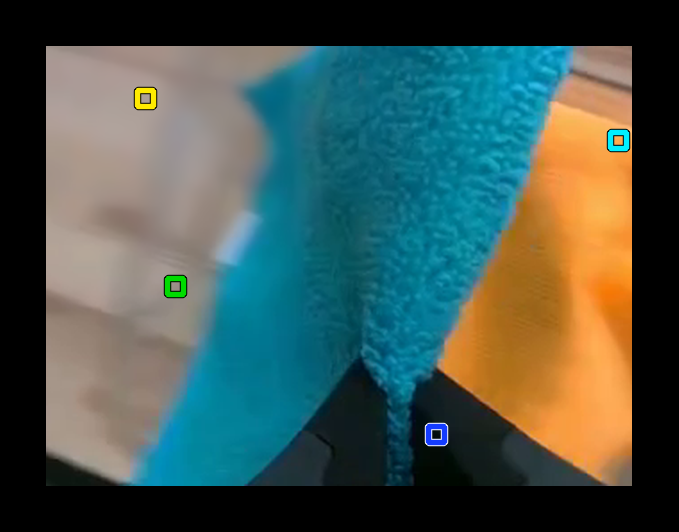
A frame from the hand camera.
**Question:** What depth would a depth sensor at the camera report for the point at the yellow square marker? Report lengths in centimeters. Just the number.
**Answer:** 29.8

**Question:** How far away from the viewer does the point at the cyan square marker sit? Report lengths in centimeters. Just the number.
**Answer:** 22.3

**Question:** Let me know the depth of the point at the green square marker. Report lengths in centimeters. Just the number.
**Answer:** 31.1

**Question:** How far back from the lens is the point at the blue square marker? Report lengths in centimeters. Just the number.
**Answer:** 7.4

